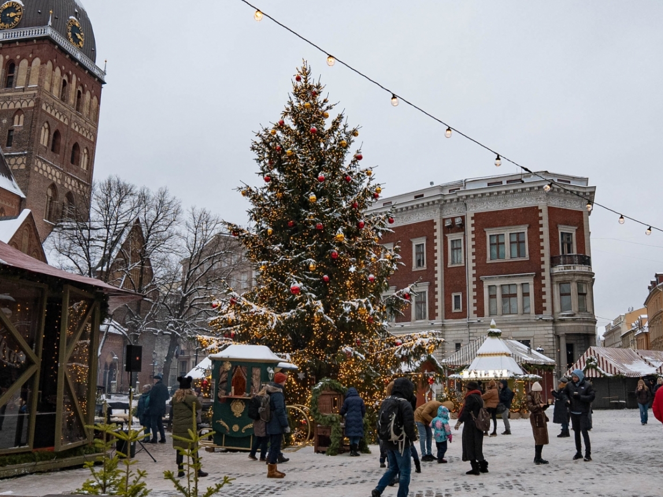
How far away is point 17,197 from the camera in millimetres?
47722

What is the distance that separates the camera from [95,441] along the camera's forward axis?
219 inches

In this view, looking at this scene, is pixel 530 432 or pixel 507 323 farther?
pixel 507 323

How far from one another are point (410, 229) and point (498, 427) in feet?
81.5

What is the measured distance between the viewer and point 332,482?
33.2 feet

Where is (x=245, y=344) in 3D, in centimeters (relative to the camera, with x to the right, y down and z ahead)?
(-224, 249, 1701)

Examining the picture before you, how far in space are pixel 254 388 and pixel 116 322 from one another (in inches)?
1260

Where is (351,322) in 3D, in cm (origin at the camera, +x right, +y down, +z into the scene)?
(51, 192, 1685)

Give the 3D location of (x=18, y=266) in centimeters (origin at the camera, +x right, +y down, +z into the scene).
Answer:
(-468, 27, 975)

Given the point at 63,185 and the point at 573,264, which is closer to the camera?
the point at 573,264

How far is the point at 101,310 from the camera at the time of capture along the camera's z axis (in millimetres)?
12389

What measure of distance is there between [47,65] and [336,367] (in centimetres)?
4848

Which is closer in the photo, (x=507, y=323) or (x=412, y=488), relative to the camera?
(x=412, y=488)

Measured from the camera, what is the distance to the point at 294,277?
16575mm

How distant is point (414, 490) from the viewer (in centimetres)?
914

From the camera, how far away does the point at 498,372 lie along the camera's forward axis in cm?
2531

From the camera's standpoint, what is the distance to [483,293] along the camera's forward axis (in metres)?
41.8

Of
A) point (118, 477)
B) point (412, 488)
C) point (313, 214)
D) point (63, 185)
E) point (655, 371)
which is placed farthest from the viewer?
point (63, 185)

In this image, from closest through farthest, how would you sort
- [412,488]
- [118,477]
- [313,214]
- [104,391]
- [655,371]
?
[118,477], [412,488], [313,214], [655,371], [104,391]

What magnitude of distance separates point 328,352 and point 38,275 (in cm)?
821

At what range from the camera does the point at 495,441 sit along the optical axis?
1661cm

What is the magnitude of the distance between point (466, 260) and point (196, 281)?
56.7ft

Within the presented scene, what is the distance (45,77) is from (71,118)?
14.6 ft
